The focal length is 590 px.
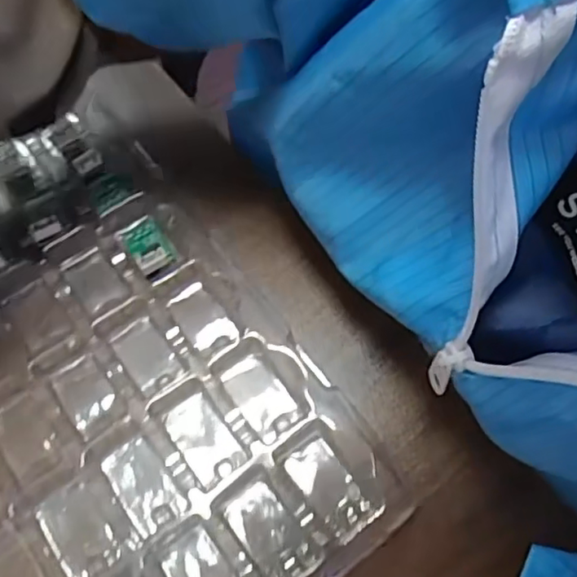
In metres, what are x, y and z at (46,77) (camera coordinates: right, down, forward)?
(-0.092, -0.080, 0.225)

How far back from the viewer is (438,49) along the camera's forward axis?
0.555 ft

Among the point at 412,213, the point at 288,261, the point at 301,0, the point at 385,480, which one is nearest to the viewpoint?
the point at 301,0

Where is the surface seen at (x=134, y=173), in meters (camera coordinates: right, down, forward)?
(-0.078, -0.059, 0.302)

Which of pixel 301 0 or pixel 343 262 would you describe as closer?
pixel 301 0

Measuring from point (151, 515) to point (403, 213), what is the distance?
153 millimetres

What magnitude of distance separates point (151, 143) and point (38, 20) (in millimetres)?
105

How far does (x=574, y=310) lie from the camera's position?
194 mm

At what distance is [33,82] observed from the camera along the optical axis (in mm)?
222

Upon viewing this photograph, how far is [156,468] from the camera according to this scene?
24.4 centimetres

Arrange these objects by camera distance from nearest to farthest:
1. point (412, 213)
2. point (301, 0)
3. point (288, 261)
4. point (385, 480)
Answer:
1. point (301, 0)
2. point (412, 213)
3. point (385, 480)
4. point (288, 261)

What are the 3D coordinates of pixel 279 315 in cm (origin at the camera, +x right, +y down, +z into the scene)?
(-0.4, 1.3, 27.8)

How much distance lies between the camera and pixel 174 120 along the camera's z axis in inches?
12.88

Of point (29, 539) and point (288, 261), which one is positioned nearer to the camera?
point (29, 539)

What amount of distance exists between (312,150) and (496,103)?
97 mm

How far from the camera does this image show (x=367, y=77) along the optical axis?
18.9cm

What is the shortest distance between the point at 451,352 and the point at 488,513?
8.4 centimetres

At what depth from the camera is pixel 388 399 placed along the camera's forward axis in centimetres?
26.2

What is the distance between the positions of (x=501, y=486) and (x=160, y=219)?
0.197 metres

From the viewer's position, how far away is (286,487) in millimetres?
241

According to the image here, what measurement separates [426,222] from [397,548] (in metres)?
0.130

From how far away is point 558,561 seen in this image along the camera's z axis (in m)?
0.222

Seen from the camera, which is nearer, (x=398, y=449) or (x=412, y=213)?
(x=412, y=213)
